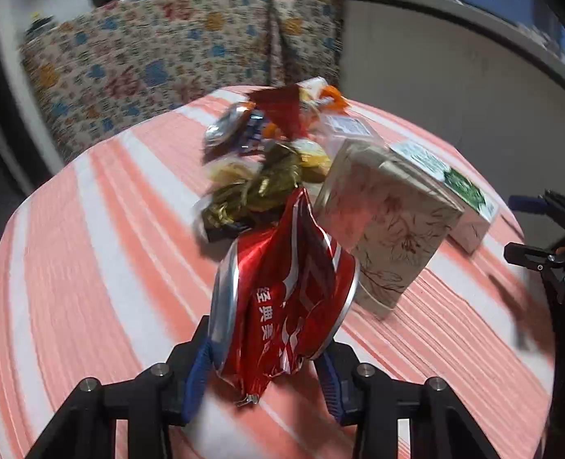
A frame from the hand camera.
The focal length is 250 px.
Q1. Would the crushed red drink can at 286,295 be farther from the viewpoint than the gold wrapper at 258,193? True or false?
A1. False.

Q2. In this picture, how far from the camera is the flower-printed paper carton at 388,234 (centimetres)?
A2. ~12.3 cm.

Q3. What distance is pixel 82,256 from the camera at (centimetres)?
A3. ~17.1 cm.

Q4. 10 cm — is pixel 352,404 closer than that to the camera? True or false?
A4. True.

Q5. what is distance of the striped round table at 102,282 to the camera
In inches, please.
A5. ~6.1 in.

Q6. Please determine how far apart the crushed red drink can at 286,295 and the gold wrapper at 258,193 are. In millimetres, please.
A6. ~78 mm.

